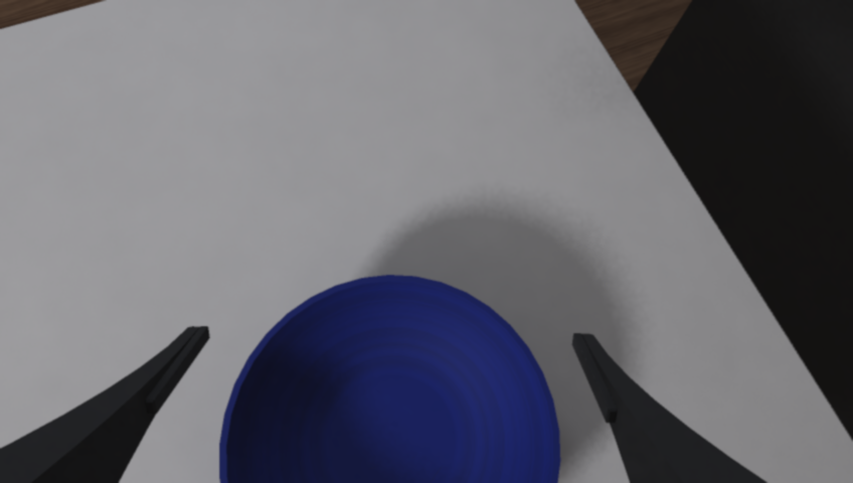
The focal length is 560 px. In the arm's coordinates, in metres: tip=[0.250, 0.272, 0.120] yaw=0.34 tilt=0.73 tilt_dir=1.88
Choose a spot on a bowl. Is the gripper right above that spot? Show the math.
Bowl: at (390, 393)
Where the gripper would land if it went straight down: (396, 382)
Gap right in the picture ≈ -0.003 m
Gap up in the picture ≈ -0.005 m
Picture right, in the arm's axes = (cos(yaw), sin(yaw)) = (cos(0.34), sin(0.34)) = (0.943, 0.333)
Picture up, in the arm's axes = (-sin(yaw), cos(yaw)) = (-0.333, 0.943)
Move = gap right × picture right + gap up × picture up = -0.003 × (0.943, 0.333) + (-0.005) × (-0.333, 0.943) = (-0.001, -0.006) m
Target = tip + move = (0.250, 0.272) + (-0.001, -0.006) = (0.249, 0.266) m
Distance to move = √((-0.001)² + (-0.006)²) = 0.006 m
Lined up (within 0.02 m)? 0.006 < 0.02, so yes
